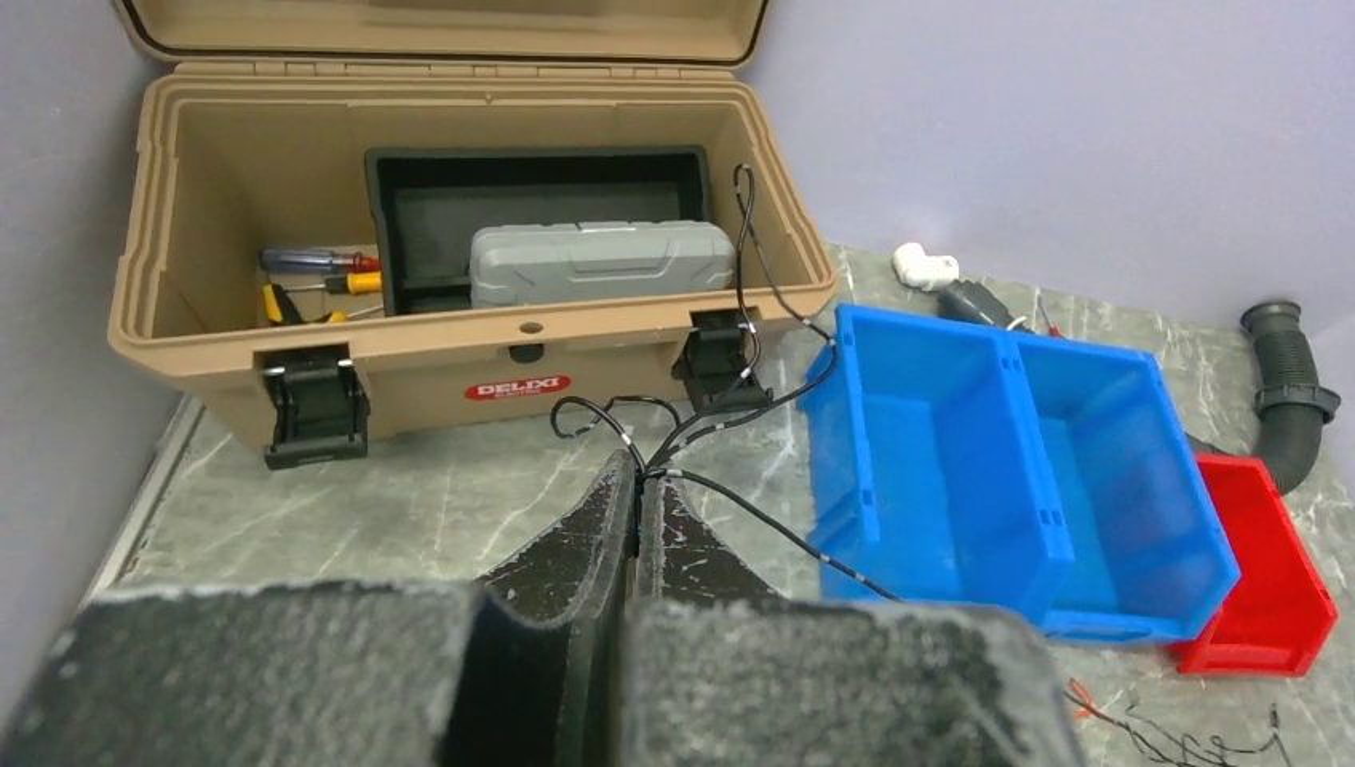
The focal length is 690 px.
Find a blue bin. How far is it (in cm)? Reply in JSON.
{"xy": [929, 467], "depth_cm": 63.7}
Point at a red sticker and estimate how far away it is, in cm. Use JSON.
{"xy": [548, 384], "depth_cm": 52.6}
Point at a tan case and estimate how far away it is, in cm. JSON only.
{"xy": [312, 80], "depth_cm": 48.9}
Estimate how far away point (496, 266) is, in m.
0.476
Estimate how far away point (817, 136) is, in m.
0.663
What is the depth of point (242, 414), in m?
0.446
